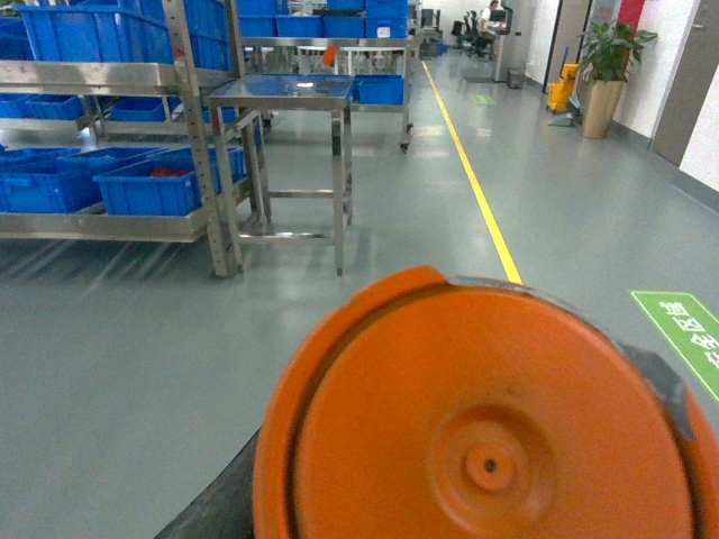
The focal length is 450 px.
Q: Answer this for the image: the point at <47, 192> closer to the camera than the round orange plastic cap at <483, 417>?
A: no
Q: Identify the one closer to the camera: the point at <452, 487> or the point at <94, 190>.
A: the point at <452, 487>
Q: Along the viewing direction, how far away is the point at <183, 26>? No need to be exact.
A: 156 centimetres
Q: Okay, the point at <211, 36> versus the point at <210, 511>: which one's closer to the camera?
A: the point at <210, 511>
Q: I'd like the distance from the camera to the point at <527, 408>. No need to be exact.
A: 8 centimetres
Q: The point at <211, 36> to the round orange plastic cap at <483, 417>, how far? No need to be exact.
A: 235 centimetres
